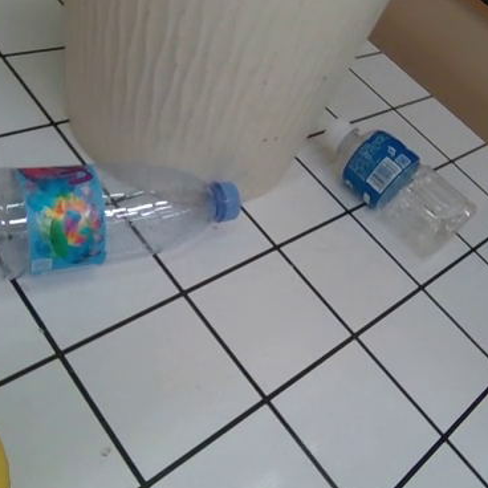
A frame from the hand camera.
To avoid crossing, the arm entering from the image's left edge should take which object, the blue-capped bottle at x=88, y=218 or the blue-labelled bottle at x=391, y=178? The blue-capped bottle
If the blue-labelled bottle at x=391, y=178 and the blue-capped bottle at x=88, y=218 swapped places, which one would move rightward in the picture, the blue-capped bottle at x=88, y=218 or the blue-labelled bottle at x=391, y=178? The blue-capped bottle
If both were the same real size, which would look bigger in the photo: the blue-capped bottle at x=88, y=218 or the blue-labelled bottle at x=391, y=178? The blue-capped bottle
